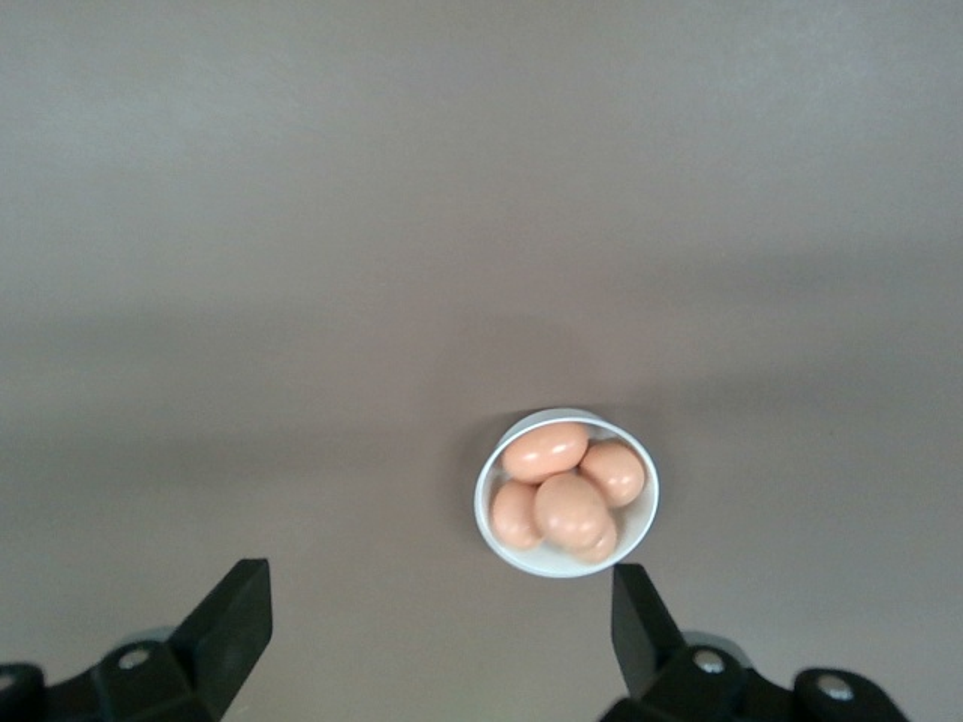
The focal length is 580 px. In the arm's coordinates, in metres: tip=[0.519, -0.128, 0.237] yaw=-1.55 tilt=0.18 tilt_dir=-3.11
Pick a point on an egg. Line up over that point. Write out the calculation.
Egg: at (549, 450)
Going straight down, the gripper lands at: (464, 347)
Error right in the picture ≈ 0.054 m
Error up in the picture ≈ -0.059 m
Picture right, in the arm's axes = (cos(yaw), sin(yaw)) = (cos(-1.55), sin(-1.55)) = (0.021, -1.000)
Picture up, in the arm's axes = (-sin(yaw), cos(yaw)) = (1.000, 0.021)
Move = error right * picture right + error up * picture up = 0.054 * (0.021, -1.000) + (-0.059) * (1.000, 0.021) = (-0.058, -0.055) m
Goal = tip + move = (0.519, -0.128) + (-0.058, -0.055) = (0.461, -0.183) m
Length of the move = sqrt((-0.058)^2 + (-0.055)^2) = 0.080 m
Already lined up (within 0.02 m)? 0.080 >= 0.02, so no
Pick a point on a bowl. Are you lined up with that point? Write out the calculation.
Bowl: at (546, 560)
Going straight down, the gripper lands at: (464, 347)
Error right in the picture ≈ 0.054 m
Error up in the picture ≈ -0.141 m
Picture right, in the arm's axes = (cos(yaw), sin(yaw)) = (cos(-1.55), sin(-1.55)) = (0.021, -1.000)
Picture up, in the arm's axes = (-sin(yaw), cos(yaw)) = (1.000, 0.021)
Move = error right * picture right + error up * picture up = 0.054 * (0.021, -1.000) + (-0.141) * (1.000, 0.021) = (-0.140, -0.057) m
Goal = tip + move = (0.519, -0.128) + (-0.140, -0.057) = (0.379, -0.185) m
Length of the move = sqrt((-0.140)^2 + (-0.057)^2) = 0.151 m
Lined up (within 0.02 m)? 0.151 >= 0.02, so no
